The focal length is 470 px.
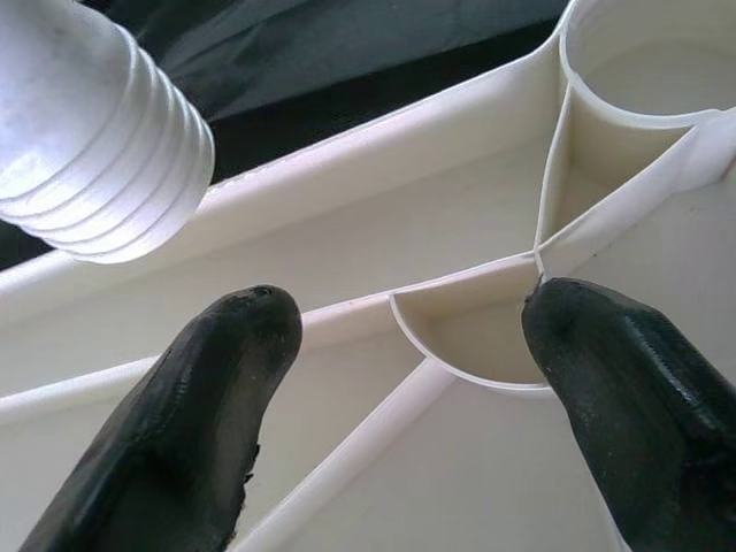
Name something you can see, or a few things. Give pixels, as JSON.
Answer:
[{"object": "small curved rib", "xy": [459, 374]}]

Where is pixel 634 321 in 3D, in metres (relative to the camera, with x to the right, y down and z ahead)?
(0.039, 0.007, 0.069)

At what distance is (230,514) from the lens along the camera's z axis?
7.2 centimetres

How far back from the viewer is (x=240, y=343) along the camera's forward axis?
0.248 ft

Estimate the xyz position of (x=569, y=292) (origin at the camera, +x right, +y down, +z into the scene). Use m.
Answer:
(0.036, 0.003, 0.086)

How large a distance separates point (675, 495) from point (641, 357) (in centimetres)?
1.8

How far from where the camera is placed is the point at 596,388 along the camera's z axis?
0.076 metres

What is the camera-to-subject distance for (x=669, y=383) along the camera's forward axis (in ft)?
0.199

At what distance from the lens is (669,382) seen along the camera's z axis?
6.1cm

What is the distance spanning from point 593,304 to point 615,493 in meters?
0.029

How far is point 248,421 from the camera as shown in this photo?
0.079 metres

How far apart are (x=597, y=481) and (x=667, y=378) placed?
0.025 metres

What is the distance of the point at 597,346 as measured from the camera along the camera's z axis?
75 millimetres

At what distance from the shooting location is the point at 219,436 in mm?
67
